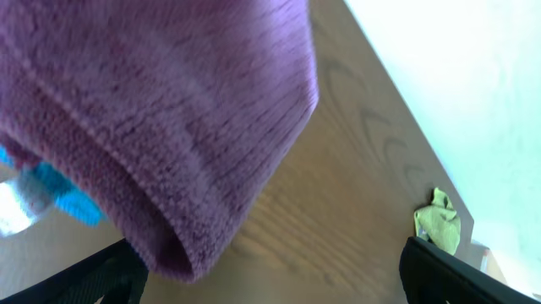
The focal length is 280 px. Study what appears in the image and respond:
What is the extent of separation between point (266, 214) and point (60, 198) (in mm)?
204

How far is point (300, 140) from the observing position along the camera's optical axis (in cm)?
33.7

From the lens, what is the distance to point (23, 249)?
0.17m

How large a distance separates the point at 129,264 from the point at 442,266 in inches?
3.54

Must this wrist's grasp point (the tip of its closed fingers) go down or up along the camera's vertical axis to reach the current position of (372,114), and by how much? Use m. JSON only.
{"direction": "up", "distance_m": 0.097}

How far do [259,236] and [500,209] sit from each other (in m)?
0.92

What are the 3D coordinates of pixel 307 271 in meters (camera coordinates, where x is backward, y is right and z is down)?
(-0.365, 0.046, 0.158)

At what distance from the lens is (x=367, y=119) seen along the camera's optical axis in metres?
0.44

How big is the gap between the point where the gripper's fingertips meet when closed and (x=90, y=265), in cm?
5.3

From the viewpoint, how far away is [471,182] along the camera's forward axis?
0.76m

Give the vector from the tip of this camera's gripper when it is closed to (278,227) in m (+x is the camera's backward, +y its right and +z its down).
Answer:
(-0.227, 0.008, 0.054)

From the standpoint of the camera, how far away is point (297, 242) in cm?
34.7

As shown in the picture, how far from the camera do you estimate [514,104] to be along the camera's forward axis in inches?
17.85

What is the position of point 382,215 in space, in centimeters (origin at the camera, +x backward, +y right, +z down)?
(-50.6, 20.3, 11.7)

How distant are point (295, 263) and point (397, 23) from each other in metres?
0.36

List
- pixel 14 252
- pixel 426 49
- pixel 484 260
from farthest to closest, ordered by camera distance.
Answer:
pixel 484 260 > pixel 426 49 > pixel 14 252

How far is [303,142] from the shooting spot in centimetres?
34.1

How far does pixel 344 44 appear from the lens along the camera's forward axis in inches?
15.20

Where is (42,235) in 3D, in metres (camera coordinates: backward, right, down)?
(-0.174, -0.148, 0.053)

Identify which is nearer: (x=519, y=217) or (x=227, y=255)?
(x=227, y=255)

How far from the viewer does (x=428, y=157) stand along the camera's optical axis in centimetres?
64.9

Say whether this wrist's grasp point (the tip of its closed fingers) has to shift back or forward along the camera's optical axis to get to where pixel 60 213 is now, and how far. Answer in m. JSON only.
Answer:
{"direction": "forward", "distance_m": 0.084}

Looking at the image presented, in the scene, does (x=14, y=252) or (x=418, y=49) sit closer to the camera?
(x=14, y=252)

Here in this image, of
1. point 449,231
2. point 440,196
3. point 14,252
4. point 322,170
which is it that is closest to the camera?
point 14,252

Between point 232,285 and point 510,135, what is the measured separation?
585mm

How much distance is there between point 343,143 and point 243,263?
21.8 centimetres

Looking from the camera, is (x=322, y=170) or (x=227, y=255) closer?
(x=227, y=255)
